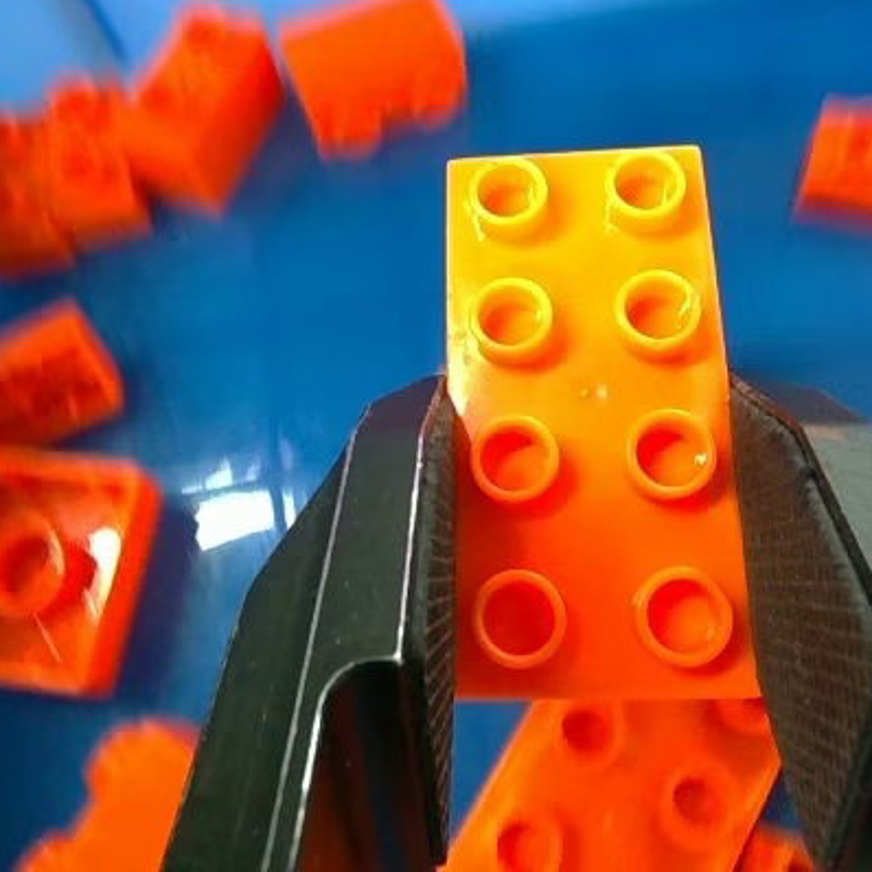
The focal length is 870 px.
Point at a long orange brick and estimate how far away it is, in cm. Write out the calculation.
Position in the image: (597, 261)
Opposite edges: (582, 152), (610, 699)
Size in pixels = √((610 - 582)² + (699 - 152)²) = 548 px
True size ≈ 6.4 cm
Depth = focal length · true size / size in pixels = 870 · 6.4 / 548 = 10.2 cm
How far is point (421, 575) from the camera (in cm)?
6.6
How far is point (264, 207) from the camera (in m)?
0.180
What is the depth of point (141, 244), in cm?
18.0
